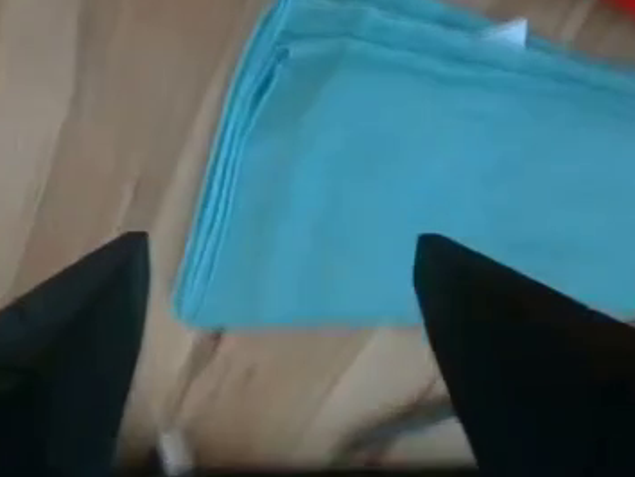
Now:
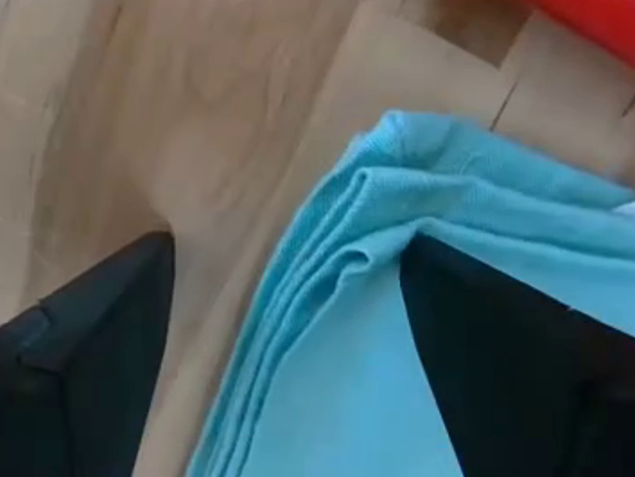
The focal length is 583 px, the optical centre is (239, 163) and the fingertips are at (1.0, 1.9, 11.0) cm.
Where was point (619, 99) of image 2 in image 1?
out of view
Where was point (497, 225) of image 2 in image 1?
[389, 39]
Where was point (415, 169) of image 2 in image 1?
out of view
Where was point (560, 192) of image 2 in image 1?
[435, 18]
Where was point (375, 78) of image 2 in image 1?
out of view
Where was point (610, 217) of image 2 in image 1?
[474, 37]
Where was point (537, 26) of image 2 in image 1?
out of view
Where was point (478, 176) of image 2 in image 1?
[372, 4]
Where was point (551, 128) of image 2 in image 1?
out of view
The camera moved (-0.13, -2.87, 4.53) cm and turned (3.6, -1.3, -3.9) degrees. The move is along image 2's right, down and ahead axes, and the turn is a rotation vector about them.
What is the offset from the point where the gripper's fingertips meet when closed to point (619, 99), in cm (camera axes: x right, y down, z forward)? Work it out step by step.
Match in image 1: out of view, so can't triangulate
Estimated depth ≈ 10.6 cm
Right of the camera = (x - centre x) · depth / focal length = (619 - 239) · 10.6 / 583 = 6.9 cm
Down from the camera = (y - centre y) · depth / focal length = (99 - 163) · 10.6 / 583 = -1.2 cm
Offset = (right, down, depth) - fingertips = (6.9, -1.2, 10.6) - (1.0, 1.9, 11.0) = (5.9, -3.1, -0.4) cm
Is that point where the fingertips would close? no
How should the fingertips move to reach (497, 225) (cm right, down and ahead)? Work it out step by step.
Match in image 1: (389, 39)
Lens distortion: small
Without the rotation = (389, 39) rotated by (-3.6, 1.3, 3.9) degrees = (408, 87)
Shift in y = 87 - 225 = -138 px
Pixels from centre = 87 - 163 = -76 px
Depth = (focal length · move down - pixels from centre · move ahead) / shift = (583 · (-2.87) - (-76) · 4.53) / (-138) = (-1673.21 - (-344.28)) / (-138) = -1328.93 / (-138) = 9.6 cm
Right of the camera = (x - centre x) · depth / focal length = (497 - 239) · 9.6 / 583 = 4.2 cm
Down from the camera = (y - centre y) · depth / focal length = (225 - 163) · 9.6 / 583 = 1.0 cm
Offset = (right, down, depth) - fingertips = (4.2, 1.0, 9.6) - (1.0, 1.9, 11.0) = (3.2, -0.9, -1.4) cm
Is that point where the fingertips would close? maybe
